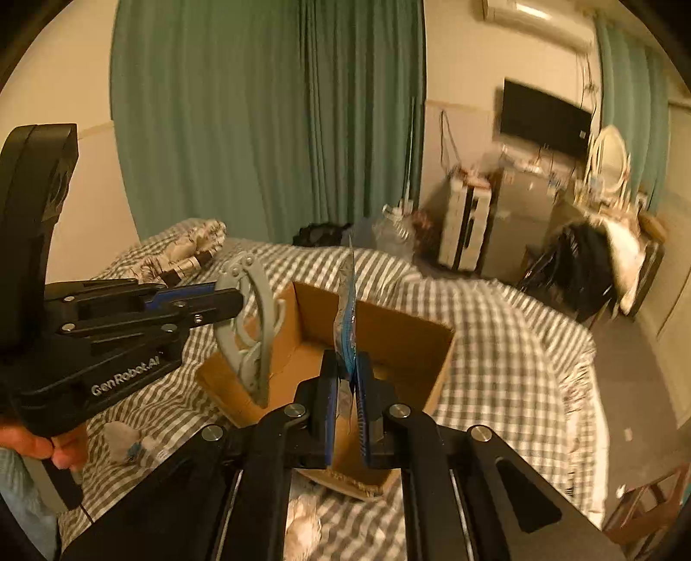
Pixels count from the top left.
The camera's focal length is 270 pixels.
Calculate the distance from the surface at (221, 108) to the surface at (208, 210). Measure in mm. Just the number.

553

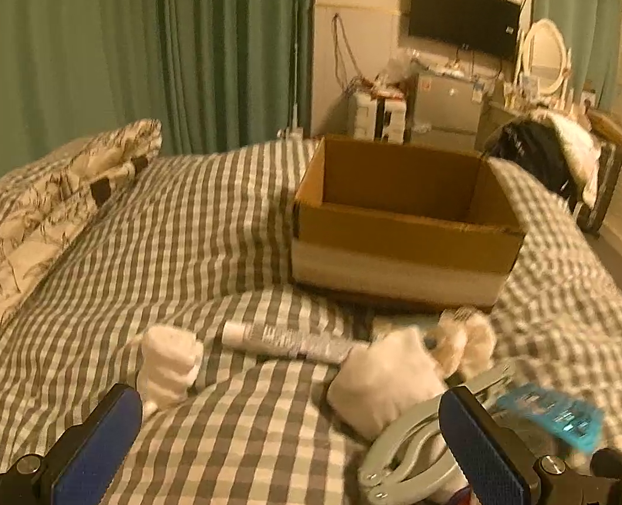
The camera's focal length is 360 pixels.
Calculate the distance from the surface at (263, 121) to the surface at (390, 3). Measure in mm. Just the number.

1112

